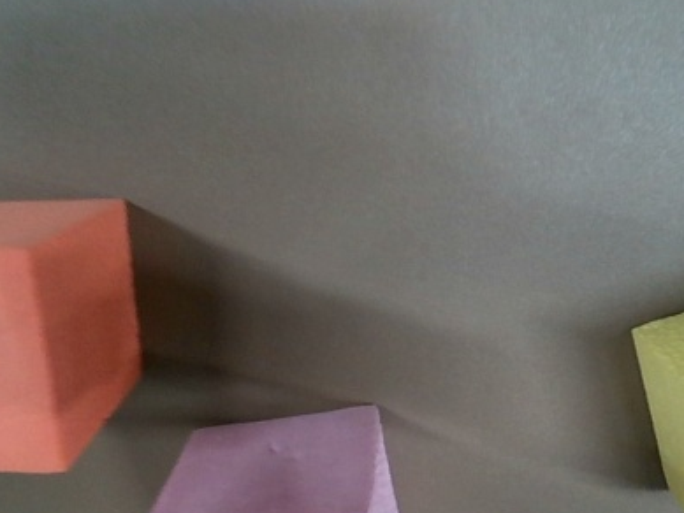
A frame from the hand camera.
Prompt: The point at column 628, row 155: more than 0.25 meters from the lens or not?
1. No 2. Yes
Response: 1

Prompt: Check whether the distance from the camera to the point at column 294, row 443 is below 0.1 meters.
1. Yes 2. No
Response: 2

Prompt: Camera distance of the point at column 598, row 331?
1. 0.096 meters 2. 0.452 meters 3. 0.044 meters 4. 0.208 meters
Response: 4

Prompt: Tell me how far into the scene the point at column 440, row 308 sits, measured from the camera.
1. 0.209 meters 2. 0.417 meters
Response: 1

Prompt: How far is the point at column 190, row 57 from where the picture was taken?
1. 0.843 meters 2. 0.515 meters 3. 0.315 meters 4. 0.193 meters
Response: 4

